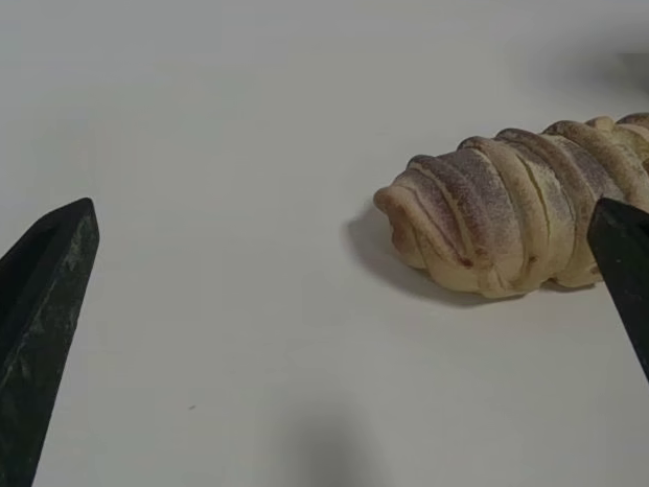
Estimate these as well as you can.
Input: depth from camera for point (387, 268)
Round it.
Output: approximately 29 centimeters
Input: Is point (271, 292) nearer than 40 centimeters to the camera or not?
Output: yes
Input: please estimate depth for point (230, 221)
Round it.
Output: approximately 31 centimeters
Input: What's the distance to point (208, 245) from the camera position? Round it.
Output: approximately 30 centimeters
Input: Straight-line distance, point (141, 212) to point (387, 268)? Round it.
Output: approximately 12 centimeters
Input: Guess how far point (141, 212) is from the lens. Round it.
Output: approximately 32 centimeters
